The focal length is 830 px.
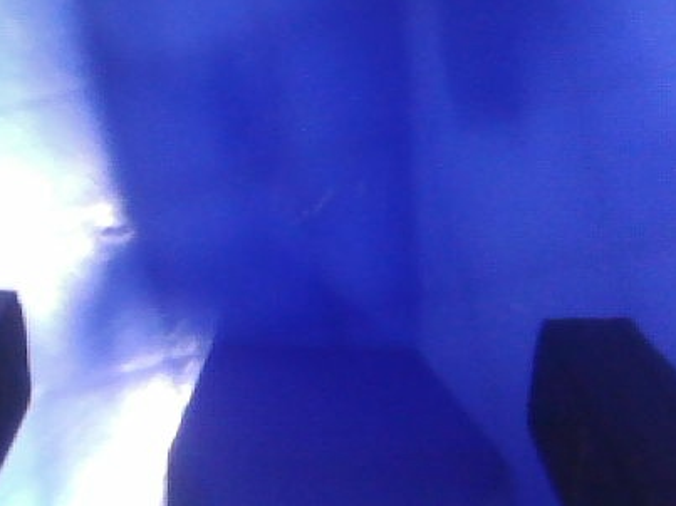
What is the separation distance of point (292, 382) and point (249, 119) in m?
0.05

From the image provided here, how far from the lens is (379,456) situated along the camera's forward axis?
124 mm

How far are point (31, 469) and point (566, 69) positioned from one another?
0.13 metres

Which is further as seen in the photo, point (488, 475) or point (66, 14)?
point (66, 14)

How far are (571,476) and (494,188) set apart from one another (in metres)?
0.08

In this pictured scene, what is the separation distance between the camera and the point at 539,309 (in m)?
0.18

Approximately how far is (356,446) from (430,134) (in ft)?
0.24

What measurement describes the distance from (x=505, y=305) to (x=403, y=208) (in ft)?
0.09

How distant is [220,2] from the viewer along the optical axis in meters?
0.16

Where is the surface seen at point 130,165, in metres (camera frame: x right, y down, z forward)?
(-0.042, -0.018, 0.165)

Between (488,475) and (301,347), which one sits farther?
(301,347)

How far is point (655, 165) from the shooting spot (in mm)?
172

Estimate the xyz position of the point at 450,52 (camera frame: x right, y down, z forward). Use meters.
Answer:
(0.023, -0.042, 0.171)

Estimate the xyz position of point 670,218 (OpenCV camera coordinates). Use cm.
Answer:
(6.7, -0.7, 17.5)

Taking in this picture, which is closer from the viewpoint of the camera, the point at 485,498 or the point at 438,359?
the point at 485,498

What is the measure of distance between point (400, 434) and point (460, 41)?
8.3 cm

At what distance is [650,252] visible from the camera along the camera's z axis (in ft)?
0.58

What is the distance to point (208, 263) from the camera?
0.17 metres

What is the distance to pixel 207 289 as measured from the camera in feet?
0.56

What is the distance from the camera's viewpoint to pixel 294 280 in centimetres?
17.3

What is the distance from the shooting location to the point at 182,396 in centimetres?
16.9
